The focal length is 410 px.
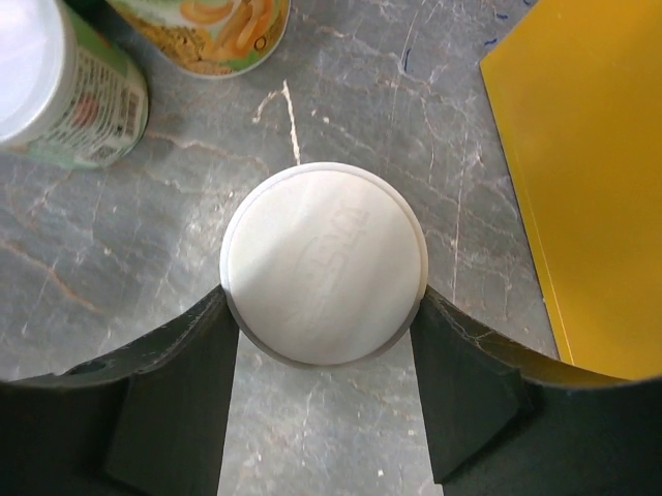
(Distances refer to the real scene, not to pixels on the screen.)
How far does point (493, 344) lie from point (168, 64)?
7.68 inches

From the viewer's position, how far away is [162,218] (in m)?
0.202

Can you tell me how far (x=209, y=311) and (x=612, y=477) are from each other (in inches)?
3.70

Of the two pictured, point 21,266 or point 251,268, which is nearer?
point 251,268

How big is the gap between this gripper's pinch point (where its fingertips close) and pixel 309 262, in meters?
0.029

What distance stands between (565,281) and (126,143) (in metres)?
0.211

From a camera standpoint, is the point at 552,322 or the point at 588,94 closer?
the point at 588,94

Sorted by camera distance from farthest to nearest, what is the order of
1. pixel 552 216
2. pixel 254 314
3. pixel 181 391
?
pixel 552 216 > pixel 254 314 > pixel 181 391

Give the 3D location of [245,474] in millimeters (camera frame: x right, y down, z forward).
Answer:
(-45, 118, 209)

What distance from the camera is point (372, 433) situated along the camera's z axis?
0.685 feet

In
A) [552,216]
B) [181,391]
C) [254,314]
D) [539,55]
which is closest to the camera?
[181,391]

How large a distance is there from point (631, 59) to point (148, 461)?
15.4 centimetres

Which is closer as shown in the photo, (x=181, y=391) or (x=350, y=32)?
(x=181, y=391)

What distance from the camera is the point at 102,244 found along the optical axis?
20.3 centimetres

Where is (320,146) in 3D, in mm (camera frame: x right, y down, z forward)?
(-5, -51, 201)

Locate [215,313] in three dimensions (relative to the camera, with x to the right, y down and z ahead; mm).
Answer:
(-32, 18, 112)

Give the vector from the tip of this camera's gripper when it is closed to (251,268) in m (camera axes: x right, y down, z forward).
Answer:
(-0.022, -0.011, -0.025)

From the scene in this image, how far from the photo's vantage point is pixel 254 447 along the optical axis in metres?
0.209

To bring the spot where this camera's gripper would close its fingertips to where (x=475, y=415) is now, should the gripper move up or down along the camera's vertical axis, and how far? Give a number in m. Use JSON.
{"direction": "down", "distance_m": 0.017}

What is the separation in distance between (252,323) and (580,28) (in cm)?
13.9

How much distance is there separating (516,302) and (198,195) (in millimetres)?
170

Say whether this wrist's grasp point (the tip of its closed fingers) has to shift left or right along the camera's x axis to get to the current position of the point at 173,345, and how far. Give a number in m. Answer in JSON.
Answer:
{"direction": "left", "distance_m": 0.033}

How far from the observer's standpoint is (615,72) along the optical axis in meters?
0.118

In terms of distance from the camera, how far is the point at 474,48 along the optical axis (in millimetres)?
198

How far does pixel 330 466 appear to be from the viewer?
0.210m

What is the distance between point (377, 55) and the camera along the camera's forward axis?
0.651 feet

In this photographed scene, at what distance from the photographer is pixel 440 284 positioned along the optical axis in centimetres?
20.5
